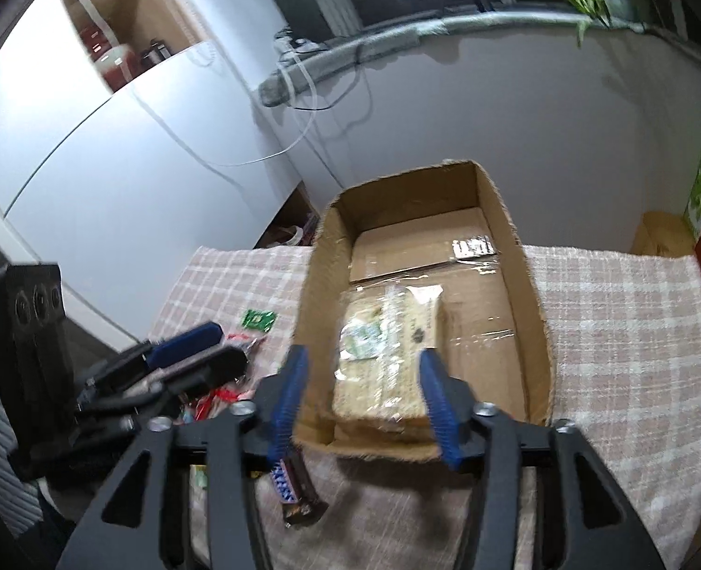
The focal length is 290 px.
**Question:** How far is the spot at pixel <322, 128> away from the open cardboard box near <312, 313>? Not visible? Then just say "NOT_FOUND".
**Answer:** 570 millimeters

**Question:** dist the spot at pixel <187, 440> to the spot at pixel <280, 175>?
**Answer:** 771 millimeters

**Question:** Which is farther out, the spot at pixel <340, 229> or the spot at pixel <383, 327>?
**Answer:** The spot at pixel <340, 229>

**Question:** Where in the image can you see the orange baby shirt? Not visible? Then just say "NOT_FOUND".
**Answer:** NOT_FOUND

